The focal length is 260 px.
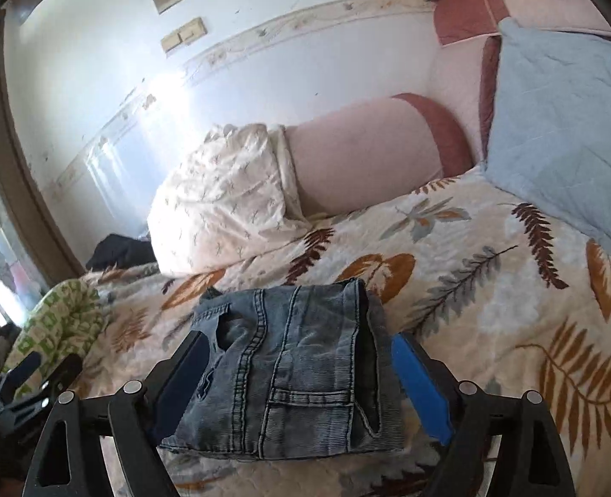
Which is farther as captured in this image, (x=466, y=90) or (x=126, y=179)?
(x=126, y=179)

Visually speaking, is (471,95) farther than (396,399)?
Yes

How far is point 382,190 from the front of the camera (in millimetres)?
547

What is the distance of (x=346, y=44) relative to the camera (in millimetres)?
626

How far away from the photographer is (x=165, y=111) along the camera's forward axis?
73.3cm

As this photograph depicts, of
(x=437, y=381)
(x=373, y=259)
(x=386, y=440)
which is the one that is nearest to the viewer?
(x=437, y=381)

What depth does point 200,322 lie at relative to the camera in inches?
11.12

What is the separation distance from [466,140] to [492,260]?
0.413 metres

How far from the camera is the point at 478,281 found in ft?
0.855

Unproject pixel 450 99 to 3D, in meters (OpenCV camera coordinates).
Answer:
(0.394, -0.410, 0.547)

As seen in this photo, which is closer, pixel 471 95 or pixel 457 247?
pixel 457 247

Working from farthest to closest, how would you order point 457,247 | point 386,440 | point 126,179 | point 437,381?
1. point 126,179
2. point 457,247
3. point 386,440
4. point 437,381

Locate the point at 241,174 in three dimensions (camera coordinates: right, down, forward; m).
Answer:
(-0.136, -0.161, 0.539)

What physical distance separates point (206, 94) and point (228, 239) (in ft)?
1.829

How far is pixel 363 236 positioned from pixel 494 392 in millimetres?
334

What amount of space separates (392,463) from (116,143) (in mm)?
1189

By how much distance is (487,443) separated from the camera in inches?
1.63

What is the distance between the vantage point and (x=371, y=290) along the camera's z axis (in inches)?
11.68

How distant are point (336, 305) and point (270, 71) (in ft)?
2.499

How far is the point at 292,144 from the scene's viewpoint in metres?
0.581

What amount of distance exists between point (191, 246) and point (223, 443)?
1.444 ft

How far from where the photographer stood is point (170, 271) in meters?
0.560

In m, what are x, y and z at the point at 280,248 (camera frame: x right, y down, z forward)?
(-0.051, -0.001, 0.523)
